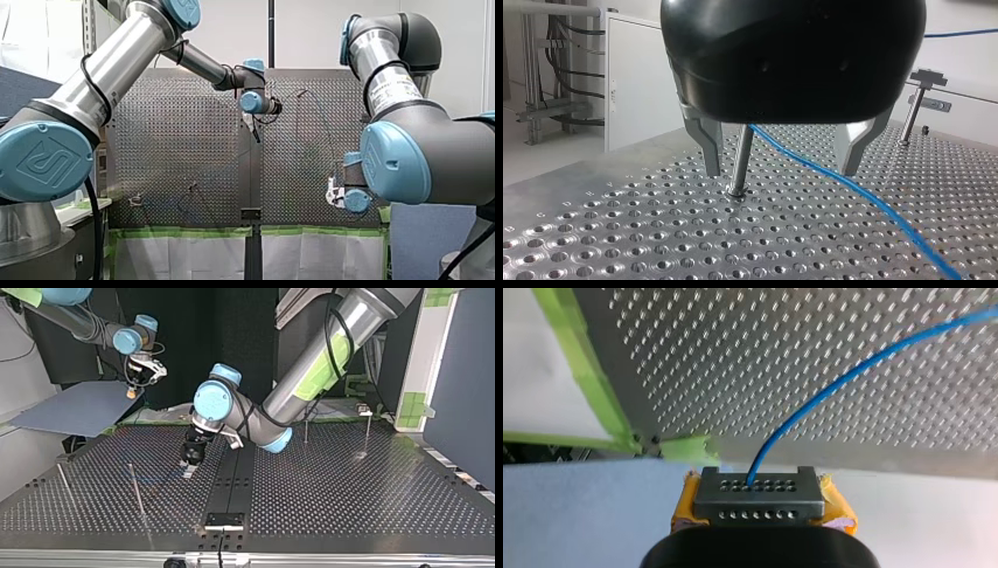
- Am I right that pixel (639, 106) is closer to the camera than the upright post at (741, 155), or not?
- No.
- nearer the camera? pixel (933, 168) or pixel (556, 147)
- Pixel (933, 168).
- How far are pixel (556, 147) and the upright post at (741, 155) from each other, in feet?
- 5.9 feet.
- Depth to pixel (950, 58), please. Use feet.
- 4.0 feet.
